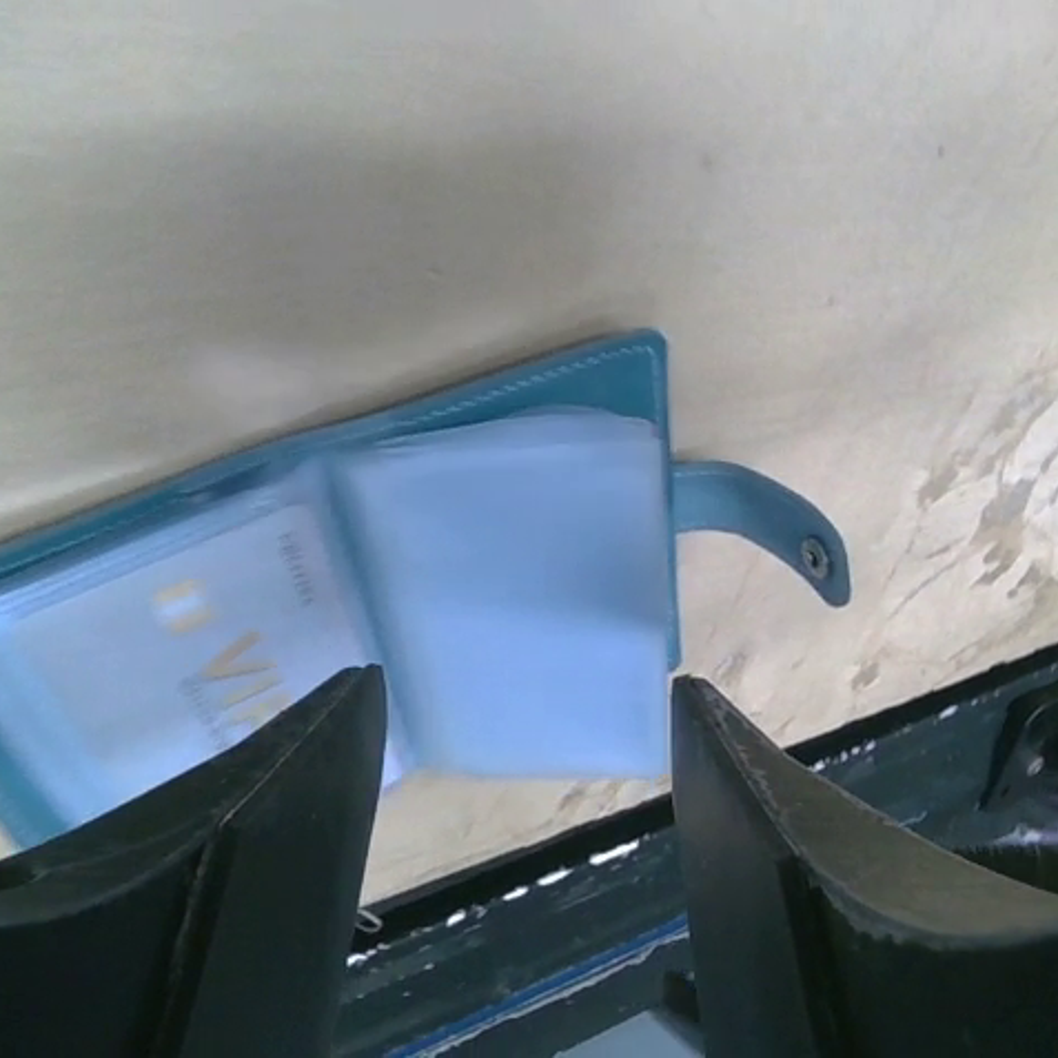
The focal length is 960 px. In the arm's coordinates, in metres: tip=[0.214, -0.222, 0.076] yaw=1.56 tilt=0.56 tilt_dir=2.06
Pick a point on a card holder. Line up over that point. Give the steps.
Card holder: at (433, 537)
Going straight down, the gripper lands at: (402, 525)
Offset right in the image: about 0.006 m
Offset up in the image: about -0.004 m
Image right, in the arm's axes = (cos(yaw), sin(yaw)) = (cos(1.56), sin(1.56)) = (0.011, 1.000)
Image up, in the arm's axes = (-sin(yaw), cos(yaw)) = (-1.000, 0.011)
Move = offset right * image right + offset up * image up = 0.006 * (0.011, 1.000) + (-0.004) * (-1.000, 0.011) = (0.004, 0.006) m
New position = tip + move = (0.214, -0.222) + (0.004, 0.006) = (0.218, -0.216) m
Distance to move = sqrt(0.004^2 + 0.006^2) = 0.007 m
Already lined up (within 0.02 m)? 0.007 < 0.02, so yes
